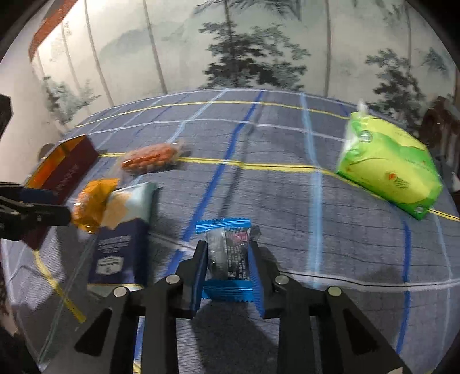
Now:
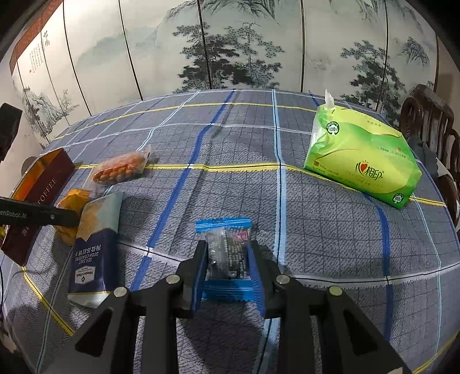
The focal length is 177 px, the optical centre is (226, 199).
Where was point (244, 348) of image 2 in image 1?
moved
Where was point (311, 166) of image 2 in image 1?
[344, 171]
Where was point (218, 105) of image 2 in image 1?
[249, 104]
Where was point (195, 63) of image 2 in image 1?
[221, 61]
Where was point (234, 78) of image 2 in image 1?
[260, 78]
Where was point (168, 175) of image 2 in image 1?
[203, 168]
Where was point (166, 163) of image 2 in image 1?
[200, 157]
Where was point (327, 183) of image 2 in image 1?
[357, 189]
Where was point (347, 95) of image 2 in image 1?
[370, 102]
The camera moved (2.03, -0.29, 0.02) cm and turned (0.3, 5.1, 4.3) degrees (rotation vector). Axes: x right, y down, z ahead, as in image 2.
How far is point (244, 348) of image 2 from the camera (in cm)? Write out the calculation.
Same point in image 1: it moved, so can't triangulate
Estimated depth ~ 8.1 cm
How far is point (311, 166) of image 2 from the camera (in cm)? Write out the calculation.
Same point in image 1: (344, 171)
Lens distortion: too large to triangulate
Estimated depth ~ 16.8 cm
